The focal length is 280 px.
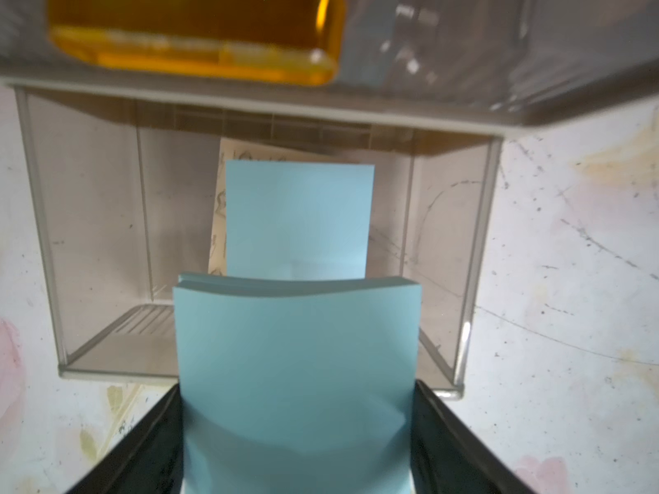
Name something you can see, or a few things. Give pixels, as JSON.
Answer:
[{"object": "light blue sticky note", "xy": [297, 364]}]

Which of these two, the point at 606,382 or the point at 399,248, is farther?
the point at 606,382

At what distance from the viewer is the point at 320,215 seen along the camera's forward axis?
142mm

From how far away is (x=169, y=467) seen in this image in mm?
78

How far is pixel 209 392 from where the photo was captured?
7.6 cm

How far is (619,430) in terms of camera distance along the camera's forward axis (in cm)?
22.9

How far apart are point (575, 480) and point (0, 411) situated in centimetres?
43.4

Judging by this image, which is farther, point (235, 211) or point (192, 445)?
point (235, 211)

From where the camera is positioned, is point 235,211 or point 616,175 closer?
point 235,211

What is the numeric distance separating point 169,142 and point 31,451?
24.8cm

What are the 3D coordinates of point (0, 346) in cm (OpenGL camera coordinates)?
(-24.0, -6.9, -17.7)

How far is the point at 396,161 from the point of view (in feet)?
0.599

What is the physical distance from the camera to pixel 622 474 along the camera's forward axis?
0.235 metres

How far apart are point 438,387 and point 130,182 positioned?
22.2cm

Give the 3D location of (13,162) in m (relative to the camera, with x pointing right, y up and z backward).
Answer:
(-0.209, 0.052, -0.159)

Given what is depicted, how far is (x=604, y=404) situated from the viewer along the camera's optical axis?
22.4cm

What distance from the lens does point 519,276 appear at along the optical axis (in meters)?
0.204
